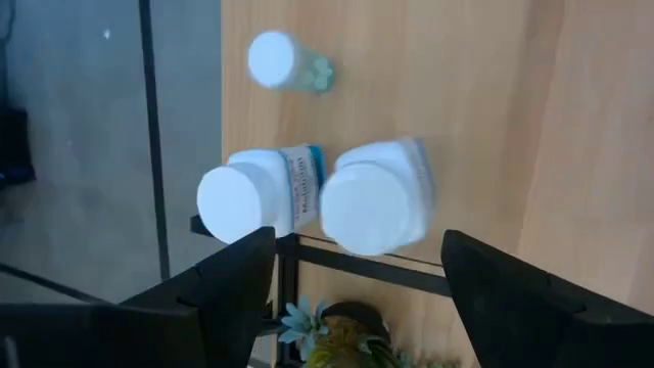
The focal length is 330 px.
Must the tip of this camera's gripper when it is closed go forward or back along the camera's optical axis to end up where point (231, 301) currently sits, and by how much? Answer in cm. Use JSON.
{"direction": "back", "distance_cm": 3.7}

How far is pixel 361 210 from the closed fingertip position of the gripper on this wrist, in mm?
27

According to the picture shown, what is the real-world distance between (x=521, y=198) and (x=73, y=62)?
93.67 inches

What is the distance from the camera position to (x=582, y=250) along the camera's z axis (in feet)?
1.002

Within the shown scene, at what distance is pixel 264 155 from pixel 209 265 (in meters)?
0.104

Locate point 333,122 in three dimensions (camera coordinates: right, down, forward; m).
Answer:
(0.002, -0.043, 0.219)

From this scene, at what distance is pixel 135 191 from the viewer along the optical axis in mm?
1867

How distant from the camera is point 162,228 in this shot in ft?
5.984

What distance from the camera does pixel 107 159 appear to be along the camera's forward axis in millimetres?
1907

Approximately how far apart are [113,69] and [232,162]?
202.5cm

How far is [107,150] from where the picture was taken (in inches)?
74.49

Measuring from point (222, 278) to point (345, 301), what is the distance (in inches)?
14.33

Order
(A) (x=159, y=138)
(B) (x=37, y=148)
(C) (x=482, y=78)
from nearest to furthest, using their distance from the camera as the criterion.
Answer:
(C) (x=482, y=78) < (A) (x=159, y=138) < (B) (x=37, y=148)

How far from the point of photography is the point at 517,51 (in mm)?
173

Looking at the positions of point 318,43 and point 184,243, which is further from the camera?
point 184,243

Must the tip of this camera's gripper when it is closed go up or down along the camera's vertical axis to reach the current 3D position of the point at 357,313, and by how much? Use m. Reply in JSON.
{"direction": "down", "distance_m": 0.121}

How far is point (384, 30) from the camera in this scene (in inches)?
7.70

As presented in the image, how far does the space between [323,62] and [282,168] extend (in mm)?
79

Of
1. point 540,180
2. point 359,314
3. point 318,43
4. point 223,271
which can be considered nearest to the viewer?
point 223,271

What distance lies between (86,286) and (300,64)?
275.0 cm

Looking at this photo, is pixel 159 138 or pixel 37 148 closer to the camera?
pixel 159 138

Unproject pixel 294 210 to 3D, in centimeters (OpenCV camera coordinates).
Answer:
(-2.0, 1.3, 18.4)

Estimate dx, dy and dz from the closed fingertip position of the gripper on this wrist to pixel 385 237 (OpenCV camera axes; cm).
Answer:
(1.2, 0.1, 2.4)

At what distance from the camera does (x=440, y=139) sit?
19.6 cm

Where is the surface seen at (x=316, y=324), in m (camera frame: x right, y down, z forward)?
(-0.015, 0.143, 0.343)

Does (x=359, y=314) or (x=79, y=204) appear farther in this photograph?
(x=79, y=204)

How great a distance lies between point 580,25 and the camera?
274mm
